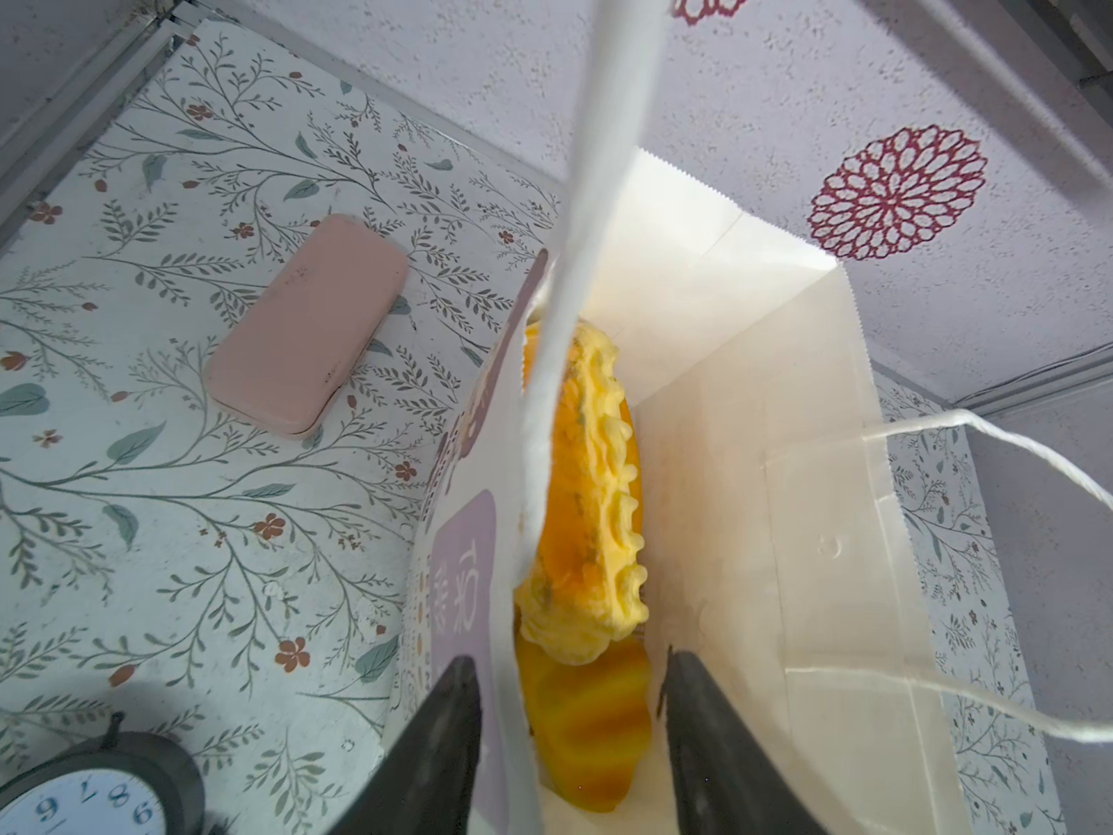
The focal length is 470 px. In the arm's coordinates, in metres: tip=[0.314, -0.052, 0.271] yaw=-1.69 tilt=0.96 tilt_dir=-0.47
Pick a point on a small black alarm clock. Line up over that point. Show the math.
Small black alarm clock: at (119, 784)
Spot straight below the gripper: (399, 653)
Error right in the image ≈ -0.122 m
Error up in the image ≈ -0.049 m
Image right, in the arm's axes = (cos(yaw), sin(yaw)) = (cos(-1.69), sin(-1.69)) = (-0.119, -0.993)
Image up, in the arm's axes = (-sin(yaw), cos(yaw)) = (0.993, -0.119)
Move = error right × image right + error up × image up = -0.122 × (-0.119, -0.993) + (-0.049) × (0.993, -0.119) = (-0.034, 0.127) m
Goal = tip + move = (0.314, -0.052) + (-0.034, 0.127) = (0.280, 0.075) m
Length of the move = √((-0.034)² + 0.127²) = 0.131 m
Lined up to begin with (within 0.02 m)? 0.131 ≥ 0.02, so no
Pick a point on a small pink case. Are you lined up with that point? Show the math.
Small pink case: at (282, 363)
Spot straight below the gripper: (399, 653)
Error right in the image ≈ -0.101 m
Error up in the image ≈ 0.166 m
Image right, in the arm's axes = (cos(yaw), sin(yaw)) = (cos(-1.69), sin(-1.69)) = (-0.119, -0.993)
Image up, in the arm's axes = (-sin(yaw), cos(yaw)) = (0.993, -0.119)
Move = error right × image right + error up × image up = -0.101 × (-0.119, -0.993) + 0.166 × (0.993, -0.119) = (0.177, 0.081) m
Goal = tip + move = (0.314, -0.052) + (0.177, 0.081) = (0.491, 0.029) m
Length of the move = √(0.177² + 0.081²) = 0.195 m
Lined up (within 0.02 m)? 0.195 ≥ 0.02, so no
